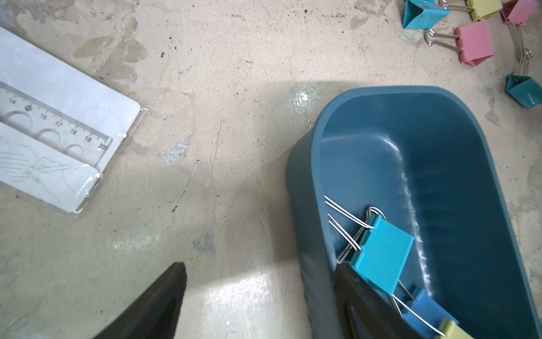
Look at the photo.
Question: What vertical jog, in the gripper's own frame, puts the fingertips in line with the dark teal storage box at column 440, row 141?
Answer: Move 2.9 cm up.

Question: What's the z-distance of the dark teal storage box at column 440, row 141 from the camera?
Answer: Close to 16.9 cm.

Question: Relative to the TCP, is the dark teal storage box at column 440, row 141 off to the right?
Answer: yes

